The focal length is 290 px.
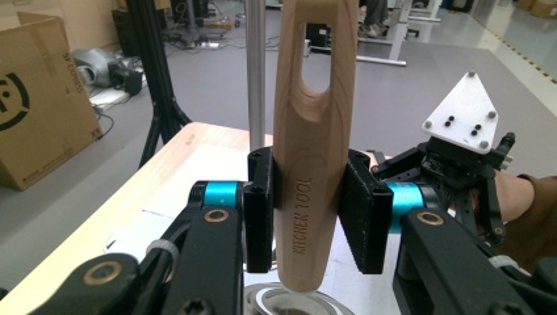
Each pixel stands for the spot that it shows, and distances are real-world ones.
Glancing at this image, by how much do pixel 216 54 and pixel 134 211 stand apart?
268.5 cm

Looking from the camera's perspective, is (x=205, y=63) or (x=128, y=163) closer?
(x=128, y=163)

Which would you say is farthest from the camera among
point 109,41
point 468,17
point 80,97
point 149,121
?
point 468,17

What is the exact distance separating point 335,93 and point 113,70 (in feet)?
7.82

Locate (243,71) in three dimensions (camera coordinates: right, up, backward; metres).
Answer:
(-0.298, 0.751, -2.510)

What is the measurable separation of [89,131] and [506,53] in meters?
4.11

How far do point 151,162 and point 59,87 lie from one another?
47.45 inches

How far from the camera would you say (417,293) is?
0.07 metres

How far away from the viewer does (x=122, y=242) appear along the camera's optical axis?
0.40 meters

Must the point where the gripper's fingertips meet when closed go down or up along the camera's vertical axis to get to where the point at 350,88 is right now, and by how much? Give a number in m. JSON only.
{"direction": "up", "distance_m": 0.026}

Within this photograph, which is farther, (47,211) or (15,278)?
(47,211)

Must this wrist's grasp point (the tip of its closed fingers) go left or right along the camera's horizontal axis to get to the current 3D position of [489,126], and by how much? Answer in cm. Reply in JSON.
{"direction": "right", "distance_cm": 16.3}

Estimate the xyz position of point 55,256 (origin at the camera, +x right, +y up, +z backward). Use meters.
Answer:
(-0.309, -0.140, -0.394)

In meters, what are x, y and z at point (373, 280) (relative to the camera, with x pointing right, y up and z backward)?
(0.125, -0.160, -0.366)

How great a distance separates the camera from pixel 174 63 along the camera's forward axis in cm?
261.3

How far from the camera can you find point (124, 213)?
45.2cm

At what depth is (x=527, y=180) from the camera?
31.3 cm

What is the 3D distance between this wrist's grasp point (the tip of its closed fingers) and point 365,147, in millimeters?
1629

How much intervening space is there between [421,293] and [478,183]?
9.80 inches

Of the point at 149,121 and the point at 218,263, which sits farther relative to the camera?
the point at 149,121

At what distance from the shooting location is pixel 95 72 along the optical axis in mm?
1984

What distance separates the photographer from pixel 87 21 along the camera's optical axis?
2.37 meters

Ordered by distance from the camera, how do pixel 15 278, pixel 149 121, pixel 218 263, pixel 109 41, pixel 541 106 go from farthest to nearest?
pixel 109 41 → pixel 541 106 → pixel 149 121 → pixel 15 278 → pixel 218 263

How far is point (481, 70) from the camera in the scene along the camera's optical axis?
9.000 feet

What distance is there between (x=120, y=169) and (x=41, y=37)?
0.68 meters

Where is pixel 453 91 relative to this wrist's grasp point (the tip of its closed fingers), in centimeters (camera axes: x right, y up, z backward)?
(15.1, 6.7, -14.7)

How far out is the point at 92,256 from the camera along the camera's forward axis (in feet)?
1.27
